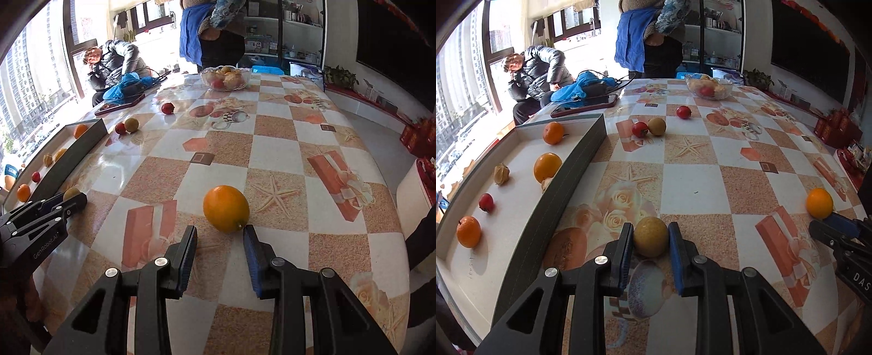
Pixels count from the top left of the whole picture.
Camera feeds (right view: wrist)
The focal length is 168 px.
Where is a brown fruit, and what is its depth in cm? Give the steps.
Position in the image: (650, 236)
Edges: (651, 216), (651, 258)
Apparent size = 258 − 216 = 42 px
Physical size ≈ 2.8 cm
Depth = focal length × physical size ÷ apparent size = 168 × 2.8 ÷ 42 = 11.2 cm
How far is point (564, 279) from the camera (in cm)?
6.3
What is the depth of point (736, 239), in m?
0.118
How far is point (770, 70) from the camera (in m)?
1.305
